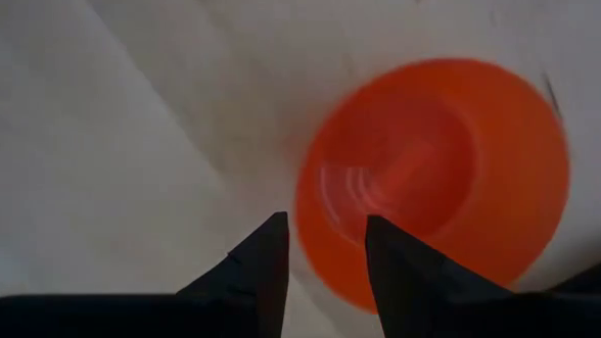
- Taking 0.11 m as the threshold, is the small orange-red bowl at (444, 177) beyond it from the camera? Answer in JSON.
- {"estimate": true}
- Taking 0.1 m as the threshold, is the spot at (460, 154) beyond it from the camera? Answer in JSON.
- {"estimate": true}
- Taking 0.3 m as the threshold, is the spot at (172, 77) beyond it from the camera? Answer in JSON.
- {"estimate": false}
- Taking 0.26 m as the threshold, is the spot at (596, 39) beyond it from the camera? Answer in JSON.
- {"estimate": false}
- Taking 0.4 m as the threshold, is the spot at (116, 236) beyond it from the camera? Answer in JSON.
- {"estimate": false}
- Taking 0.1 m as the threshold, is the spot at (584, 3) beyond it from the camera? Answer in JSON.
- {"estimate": true}
